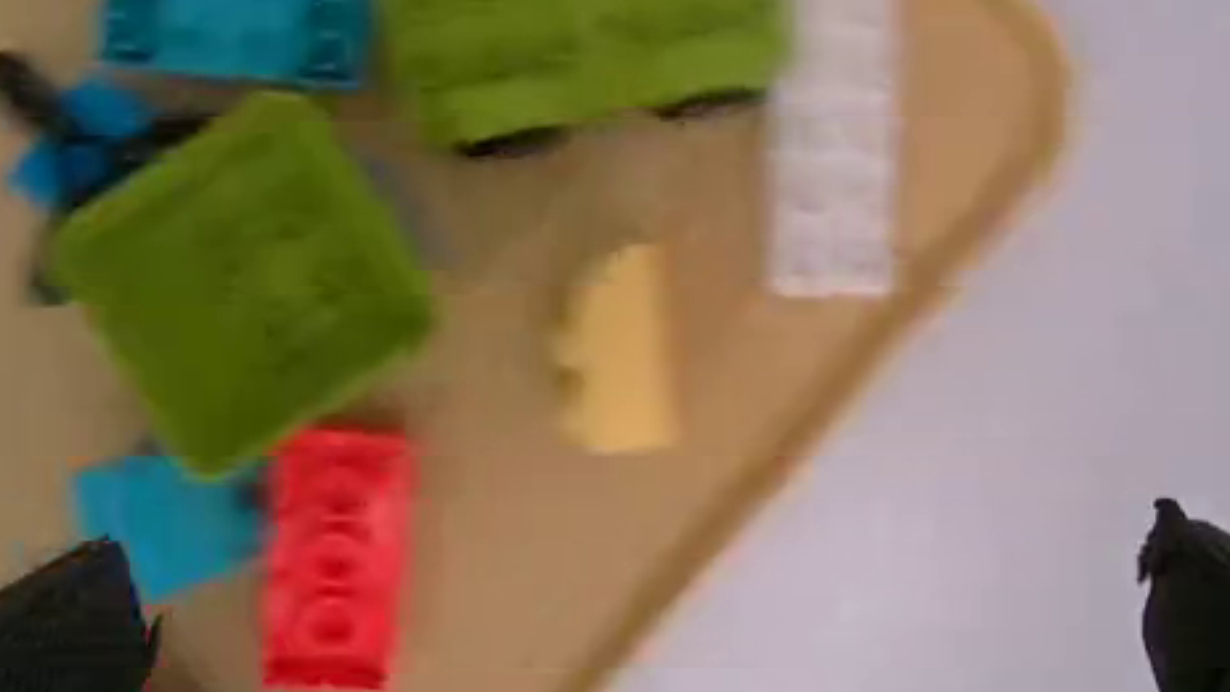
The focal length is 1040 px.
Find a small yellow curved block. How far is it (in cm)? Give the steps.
Position in the image: (621, 353)
Opposite edges: (607, 254), (622, 453)
Apparent size = sqrt((622 - 607)^2 + (453 - 254)^2) = 200 px
Actual size ≈ 4.6 cm
Distance = focal length * actual size / apparent size = 1040 * 4.6 / 200 = 23.9 cm
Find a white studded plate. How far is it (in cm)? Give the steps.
Position in the image: (833, 112)
Opposite edges: (767, 107), (896, 112)
Apparent size = sqrt((896 - 767)^2 + (112 - 107)^2) = 129 px
Actual size ≈ 3.4 cm
Distance = focal length * actual size / apparent size = 1040 * 3.4 / 129 = 27.4 cm
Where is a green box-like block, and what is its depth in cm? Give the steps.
Position in the image: (247, 282)
Opposite edges: (120, 368), (378, 191)
Apparent size = sqrt((378 - 120)^2 + (368 - 191)^2) = 313 px
Actual size ≈ 6.7 cm
Distance = focal length * actual size / apparent size = 1040 * 6.7 / 313 = 22.3 cm
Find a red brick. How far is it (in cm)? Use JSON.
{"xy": [335, 555], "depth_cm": 25.5}
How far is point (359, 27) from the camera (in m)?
0.25
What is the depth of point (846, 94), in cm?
26.6
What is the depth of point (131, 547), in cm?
23.3
